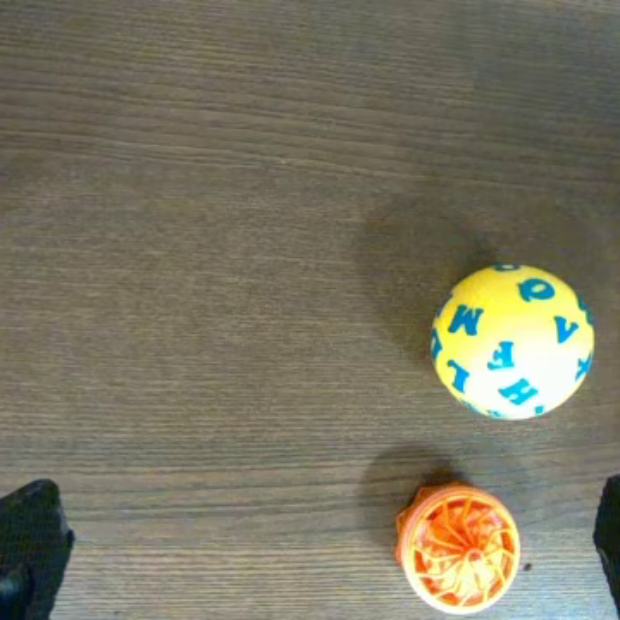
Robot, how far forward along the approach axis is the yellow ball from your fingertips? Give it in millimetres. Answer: around 115 millimeters
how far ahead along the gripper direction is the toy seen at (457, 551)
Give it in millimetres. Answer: around 96 millimeters
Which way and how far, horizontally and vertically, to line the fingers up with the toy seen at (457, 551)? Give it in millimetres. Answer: 51 millimeters to the right and 123 millimeters down
